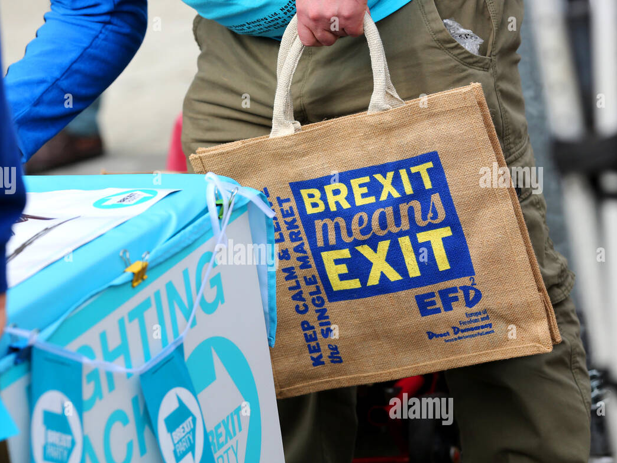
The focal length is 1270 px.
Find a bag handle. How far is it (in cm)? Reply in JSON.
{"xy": [290, 64], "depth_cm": 172.7}
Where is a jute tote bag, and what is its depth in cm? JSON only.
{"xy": [390, 235], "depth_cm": 175.7}
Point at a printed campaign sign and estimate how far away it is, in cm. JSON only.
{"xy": [211, 379], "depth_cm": 160.2}
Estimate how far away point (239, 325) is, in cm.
168.0
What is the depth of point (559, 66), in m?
1.110
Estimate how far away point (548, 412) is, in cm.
184.1
